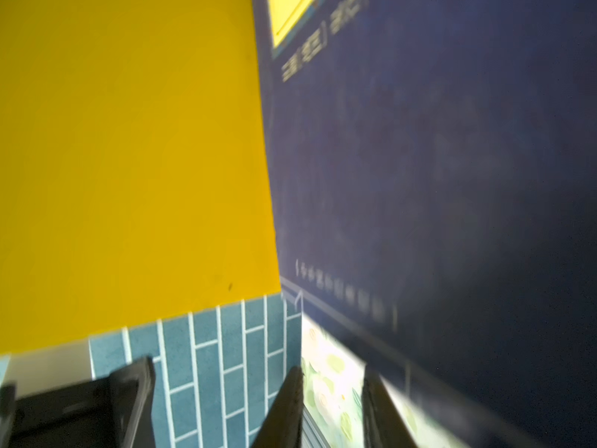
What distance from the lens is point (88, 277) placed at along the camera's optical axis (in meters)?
0.085

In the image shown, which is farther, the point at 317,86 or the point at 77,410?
the point at 77,410

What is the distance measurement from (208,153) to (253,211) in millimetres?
25

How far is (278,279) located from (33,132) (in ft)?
0.273

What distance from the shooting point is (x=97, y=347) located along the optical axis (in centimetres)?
36.4

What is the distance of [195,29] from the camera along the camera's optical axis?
9.0 centimetres

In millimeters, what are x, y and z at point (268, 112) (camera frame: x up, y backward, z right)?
(37, -95, -10)

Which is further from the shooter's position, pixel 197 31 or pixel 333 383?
pixel 333 383

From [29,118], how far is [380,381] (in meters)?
0.114

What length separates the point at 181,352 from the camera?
415mm

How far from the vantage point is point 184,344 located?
415 millimetres

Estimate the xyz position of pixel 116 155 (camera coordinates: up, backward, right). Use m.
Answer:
(0.019, -0.085, -0.054)

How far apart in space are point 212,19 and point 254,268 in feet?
0.272

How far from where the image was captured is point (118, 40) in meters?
0.083

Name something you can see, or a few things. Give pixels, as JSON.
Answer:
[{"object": "thin navy book", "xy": [468, 174]}]

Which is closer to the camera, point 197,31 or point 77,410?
point 197,31

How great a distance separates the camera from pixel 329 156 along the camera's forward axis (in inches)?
2.62

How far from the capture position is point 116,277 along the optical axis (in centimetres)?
8.7
